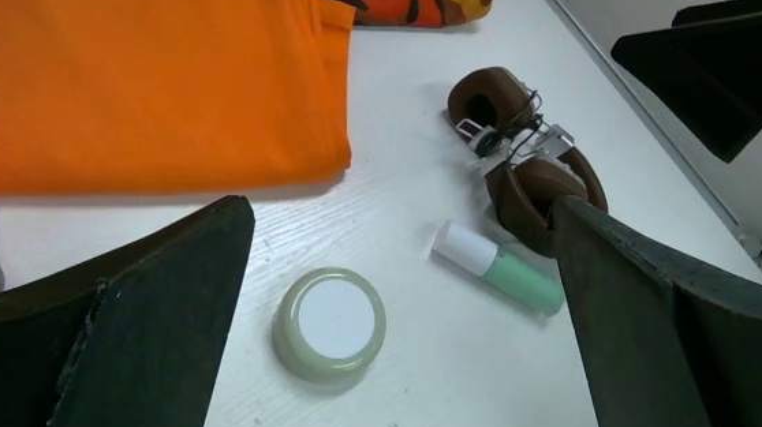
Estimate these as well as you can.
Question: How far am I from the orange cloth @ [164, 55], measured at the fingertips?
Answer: approx 33.1 centimeters

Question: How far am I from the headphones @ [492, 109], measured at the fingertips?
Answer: approx 36.3 centimeters

